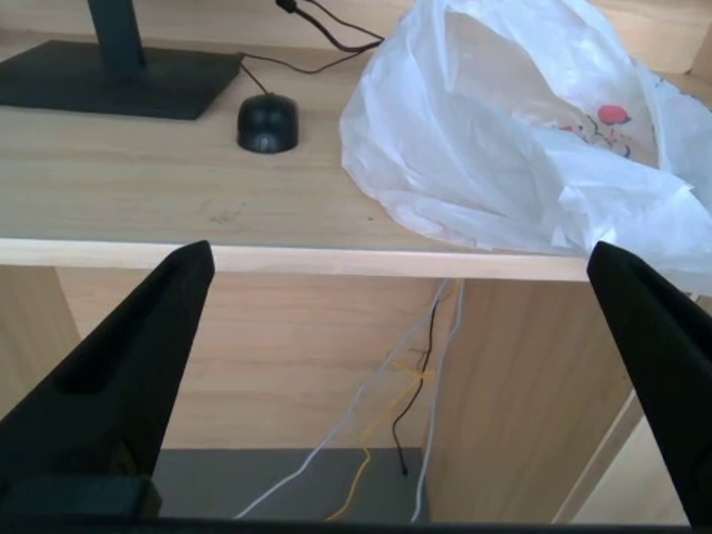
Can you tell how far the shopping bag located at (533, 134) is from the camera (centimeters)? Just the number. 23.6
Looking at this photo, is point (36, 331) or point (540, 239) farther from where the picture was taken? point (36, 331)
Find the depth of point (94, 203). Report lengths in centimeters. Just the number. 32.6
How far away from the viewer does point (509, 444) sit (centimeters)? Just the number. 68.8
